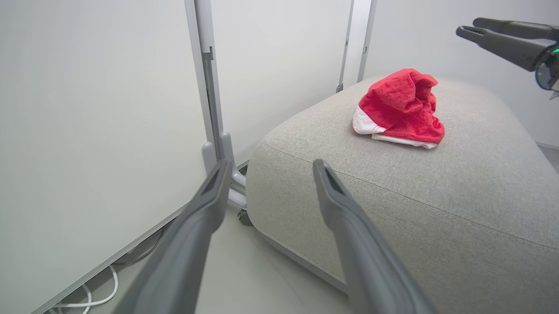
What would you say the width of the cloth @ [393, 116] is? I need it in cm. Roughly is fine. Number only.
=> 13
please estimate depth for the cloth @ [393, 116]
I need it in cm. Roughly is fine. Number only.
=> 37
